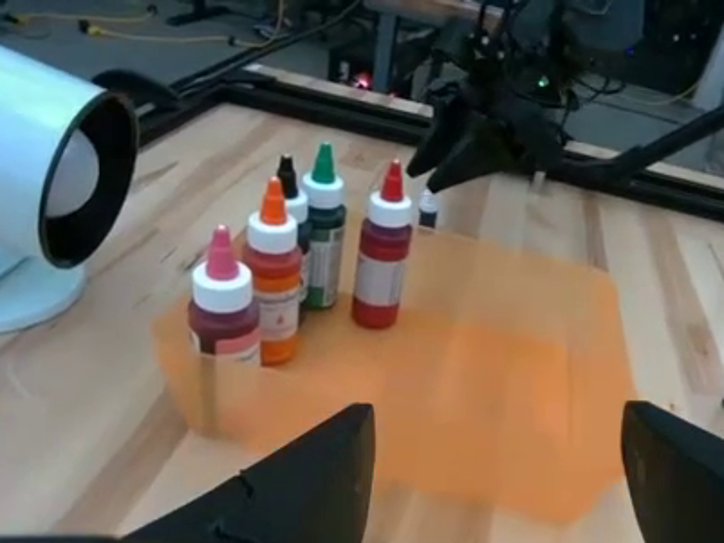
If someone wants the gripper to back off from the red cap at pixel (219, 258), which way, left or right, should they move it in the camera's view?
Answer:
Right.
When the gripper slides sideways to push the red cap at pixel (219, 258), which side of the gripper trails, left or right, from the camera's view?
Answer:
Right.
